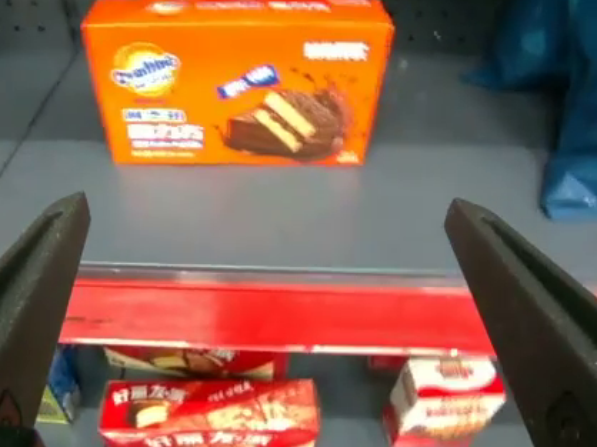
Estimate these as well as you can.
The width across the orange box at <237, 82> works out to 10.5 centimeters.
The estimated depth of the orange box at <237, 82> from the camera is 29.1 centimeters.
Along its longest axis, the orange box at <237, 82> measures 17.9 centimeters.
